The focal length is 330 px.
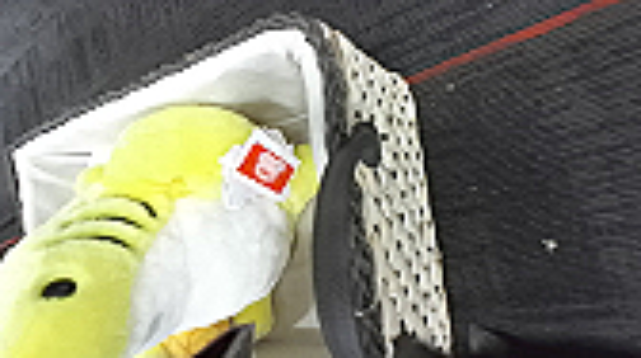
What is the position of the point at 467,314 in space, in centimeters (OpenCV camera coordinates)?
(14.3, 12.2, 30.4)

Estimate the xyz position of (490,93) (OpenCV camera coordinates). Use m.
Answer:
(0.156, -0.077, 0.289)

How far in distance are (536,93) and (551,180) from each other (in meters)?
0.073

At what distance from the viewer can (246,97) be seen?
0.887ft

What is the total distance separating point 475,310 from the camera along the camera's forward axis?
0.300 m

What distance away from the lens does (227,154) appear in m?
0.241

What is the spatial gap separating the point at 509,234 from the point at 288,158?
0.200m

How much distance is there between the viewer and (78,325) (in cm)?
18.3

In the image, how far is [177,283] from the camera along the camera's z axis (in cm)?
23.5

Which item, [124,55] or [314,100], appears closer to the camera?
[314,100]

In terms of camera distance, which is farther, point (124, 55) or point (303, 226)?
point (124, 55)

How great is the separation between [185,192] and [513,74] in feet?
0.933

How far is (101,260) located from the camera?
0.664ft

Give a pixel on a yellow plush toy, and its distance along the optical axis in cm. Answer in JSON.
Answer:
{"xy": [143, 218], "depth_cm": 23.1}

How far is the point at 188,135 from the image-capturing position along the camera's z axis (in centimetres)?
24.1

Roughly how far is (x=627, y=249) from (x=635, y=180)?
2.01 inches

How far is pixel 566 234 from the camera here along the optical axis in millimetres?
264

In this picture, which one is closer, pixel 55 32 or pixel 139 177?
pixel 139 177
